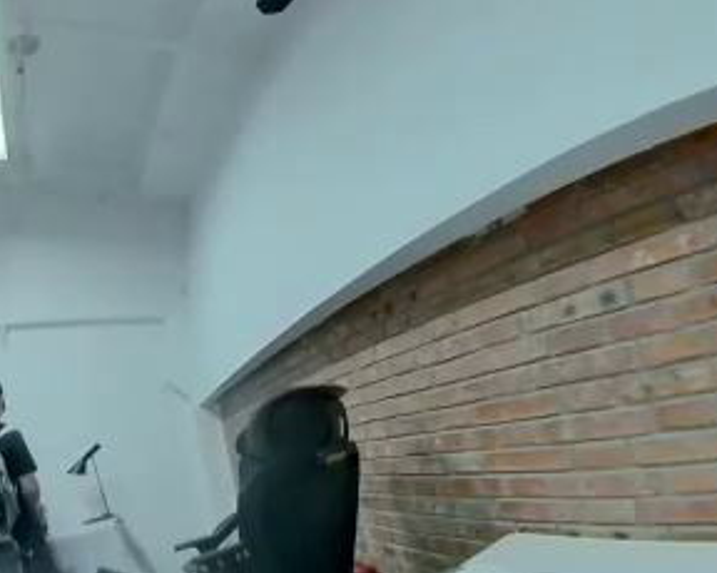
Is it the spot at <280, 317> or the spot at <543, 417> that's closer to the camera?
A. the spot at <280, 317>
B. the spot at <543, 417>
B
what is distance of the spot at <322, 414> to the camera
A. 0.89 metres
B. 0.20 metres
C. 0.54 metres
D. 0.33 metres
A
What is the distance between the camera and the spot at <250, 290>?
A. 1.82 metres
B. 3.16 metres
A
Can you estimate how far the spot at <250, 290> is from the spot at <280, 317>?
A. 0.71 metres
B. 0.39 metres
B
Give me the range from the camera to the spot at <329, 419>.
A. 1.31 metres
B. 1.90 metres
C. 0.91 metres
C
